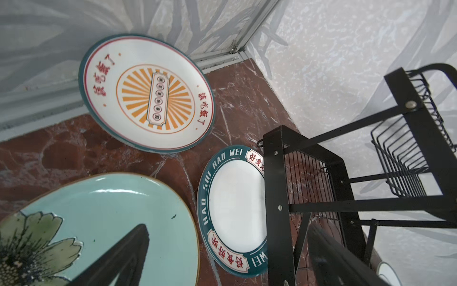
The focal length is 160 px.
(1) If the end effector should aim straight at the pale green flowered ceramic plate seen at (61, 232), what in-plane move is needed? No need to be exact.
Solution: left by 171mm / down by 63mm
(2) How much does the wrist need to advance for the fingertips to be even with the teal-rimmed white plate seen at (146, 92)? No need to be exact.
Solution: 210mm
(3) Tell me which way, left or right, the TCP should go for the teal-rimmed white plate seen at (146, 92).
Solution: left
(4) Should the gripper go up or down in the onboard camera view so it's aimed squarely at the teal-rimmed white plate seen at (146, 92)?
Solution: up
(5) So how far away from us is the pale green flowered ceramic plate seen at (61, 232) in this picture? No need to be exact.
Solution: 163mm
